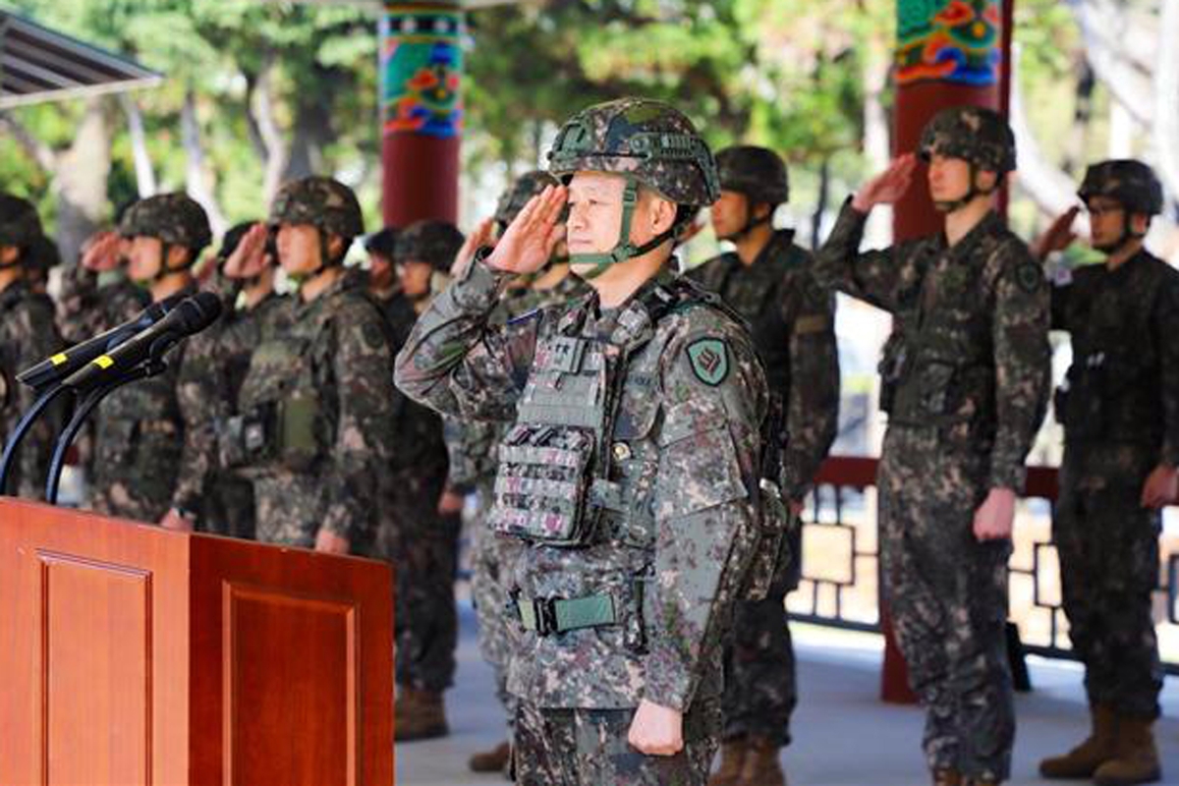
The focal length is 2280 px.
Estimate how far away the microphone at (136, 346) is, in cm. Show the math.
Edge pixels: (91, 390), (207, 292)
Actual size parallel to the image plane ≈ 27.0 cm
Apparent size = √((207 − 91)² + (390 − 292)²) = 152 px
Distance from the camera = focal length × actual size ÷ apparent size = 2280 × 27.0 ÷ 152 = 405.0 cm
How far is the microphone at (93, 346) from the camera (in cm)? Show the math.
Edge pixels: (22, 384), (182, 296)
Actual size parallel to the image plane ≈ 32.0 cm
Apparent size = √((182 − 22)² + (384 − 296)²) = 183 px
Distance from the camera = focal length × actual size ÷ apparent size = 2280 × 32.0 ÷ 183 = 398.7 cm
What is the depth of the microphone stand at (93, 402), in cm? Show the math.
Edge pixels: (160, 356), (45, 499)
Actual size parallel to the image plane ≈ 32.1 cm
Apparent size = √((160 − 45)² + (499 − 356)²) = 184 px
Distance from the camera = focal length × actual size ÷ apparent size = 2280 × 32.1 ÷ 184 = 397.8 cm
